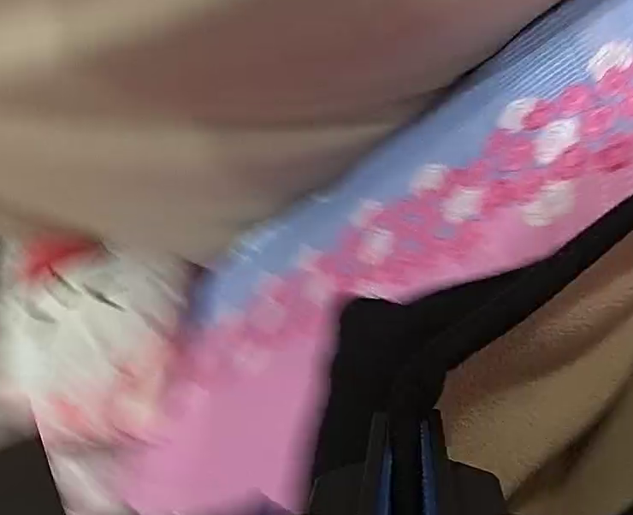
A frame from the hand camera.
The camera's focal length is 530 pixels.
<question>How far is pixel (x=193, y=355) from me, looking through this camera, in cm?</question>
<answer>About 81.6 centimetres.</answer>
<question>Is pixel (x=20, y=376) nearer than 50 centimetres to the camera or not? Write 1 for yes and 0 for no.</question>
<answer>0</answer>
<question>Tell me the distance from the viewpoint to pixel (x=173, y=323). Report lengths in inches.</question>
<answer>About 31.7 inches.</answer>
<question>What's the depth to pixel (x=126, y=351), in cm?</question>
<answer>About 79.1 centimetres.</answer>
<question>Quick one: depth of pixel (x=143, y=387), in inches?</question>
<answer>About 31.7 inches.</answer>
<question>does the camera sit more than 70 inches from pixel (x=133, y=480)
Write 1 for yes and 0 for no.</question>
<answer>0</answer>
